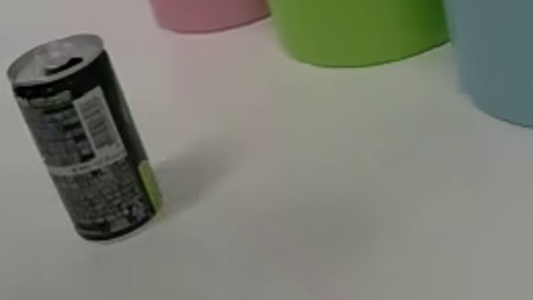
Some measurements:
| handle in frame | False |
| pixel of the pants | Not visible |
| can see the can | True |
